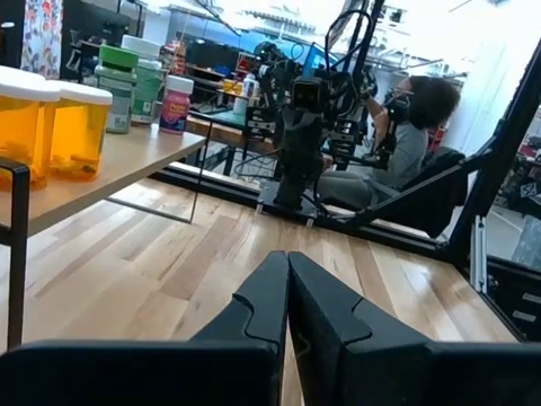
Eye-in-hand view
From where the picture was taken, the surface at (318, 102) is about 62 centimeters away.
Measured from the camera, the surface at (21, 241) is 19 centimeters away.
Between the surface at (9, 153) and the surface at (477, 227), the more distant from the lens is the surface at (477, 227).
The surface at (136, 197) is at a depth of 66 centimeters.
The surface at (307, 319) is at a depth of 8 centimeters.
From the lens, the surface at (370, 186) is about 193 centimeters away.
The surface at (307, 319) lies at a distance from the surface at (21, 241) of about 18 centimeters.
